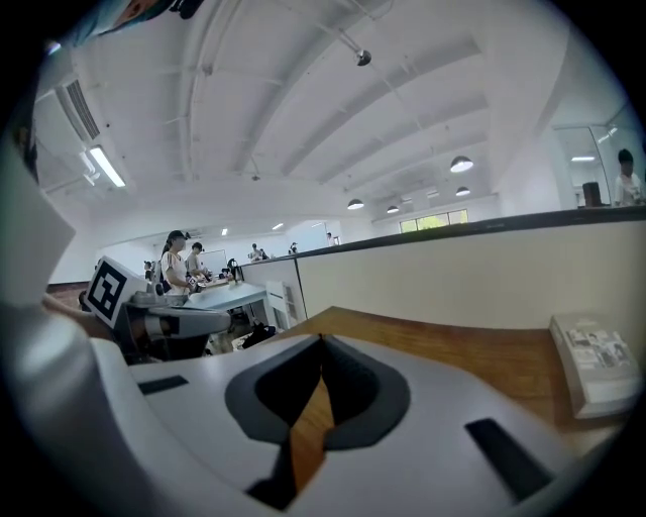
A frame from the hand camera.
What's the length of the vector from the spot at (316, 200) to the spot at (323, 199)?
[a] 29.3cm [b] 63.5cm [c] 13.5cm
[a] 29.3cm

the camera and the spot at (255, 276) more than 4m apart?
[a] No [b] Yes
[a] No

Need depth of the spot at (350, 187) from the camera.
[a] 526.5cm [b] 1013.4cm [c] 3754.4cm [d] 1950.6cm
[a] 526.5cm

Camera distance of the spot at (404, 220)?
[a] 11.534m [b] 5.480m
[b] 5.480m

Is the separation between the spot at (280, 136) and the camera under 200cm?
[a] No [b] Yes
[a] No

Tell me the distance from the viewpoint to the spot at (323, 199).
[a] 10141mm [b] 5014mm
[b] 5014mm

